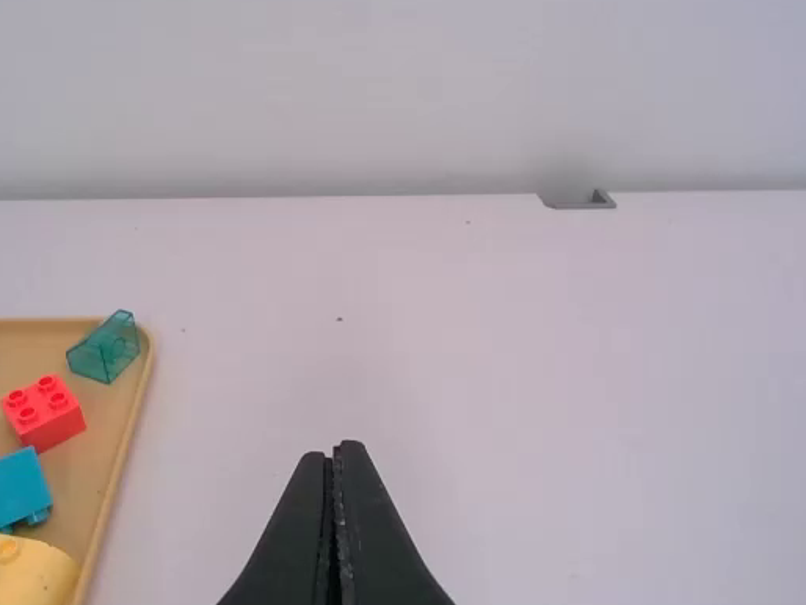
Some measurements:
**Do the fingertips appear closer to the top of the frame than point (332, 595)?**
yes

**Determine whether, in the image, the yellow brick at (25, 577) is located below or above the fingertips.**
below

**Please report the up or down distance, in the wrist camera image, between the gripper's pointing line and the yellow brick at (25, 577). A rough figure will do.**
15 cm down

